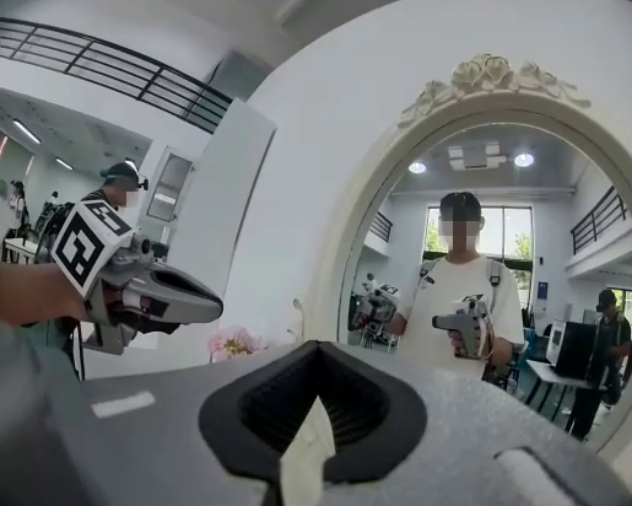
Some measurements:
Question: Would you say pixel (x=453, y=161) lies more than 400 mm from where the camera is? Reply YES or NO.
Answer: NO

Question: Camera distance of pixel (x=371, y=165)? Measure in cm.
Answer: about 28.3 cm

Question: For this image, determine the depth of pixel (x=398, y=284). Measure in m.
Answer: about 0.253 m

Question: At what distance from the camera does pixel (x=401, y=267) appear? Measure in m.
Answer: about 0.256 m

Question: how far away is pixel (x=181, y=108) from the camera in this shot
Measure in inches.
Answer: about 84.2 in

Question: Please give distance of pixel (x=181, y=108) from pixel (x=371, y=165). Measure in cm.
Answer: about 364.4 cm

